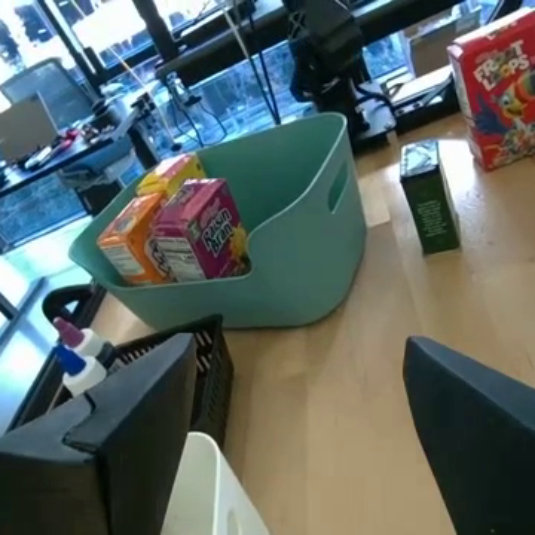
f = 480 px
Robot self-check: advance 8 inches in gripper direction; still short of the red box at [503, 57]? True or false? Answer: True
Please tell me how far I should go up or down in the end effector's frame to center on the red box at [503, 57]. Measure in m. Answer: Up by 0.090 metres
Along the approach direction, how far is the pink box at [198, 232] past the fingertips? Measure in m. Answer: About 0.307 metres
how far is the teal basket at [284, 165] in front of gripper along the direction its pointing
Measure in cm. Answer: About 41.5 centimetres
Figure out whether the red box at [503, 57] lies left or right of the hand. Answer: Right
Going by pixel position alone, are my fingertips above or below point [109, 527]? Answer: Above
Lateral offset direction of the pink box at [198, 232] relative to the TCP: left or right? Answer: Left
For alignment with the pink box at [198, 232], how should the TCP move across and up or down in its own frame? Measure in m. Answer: Left by 0.059 metres and down by 0.055 metres
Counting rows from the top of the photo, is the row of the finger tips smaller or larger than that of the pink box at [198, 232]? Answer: Larger
